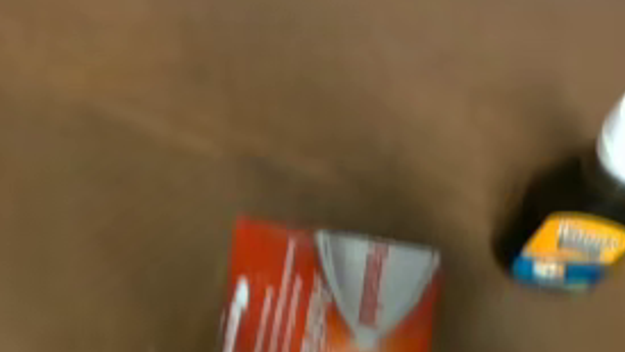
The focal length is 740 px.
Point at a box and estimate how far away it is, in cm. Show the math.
Location: (330, 294)
Opposite edges: (225, 310), (429, 342)
Span in the image = sqrt((429 - 225)**2 + (342 - 310)**2) = 206 px
Actual span ~ 7.8 cm
Depth = focal length * actual span / span in the image = 740 * 7.8 / 206 = 28.0 cm
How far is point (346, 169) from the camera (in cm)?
35.2
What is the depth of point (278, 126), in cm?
35.8
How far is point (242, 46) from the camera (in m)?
0.38
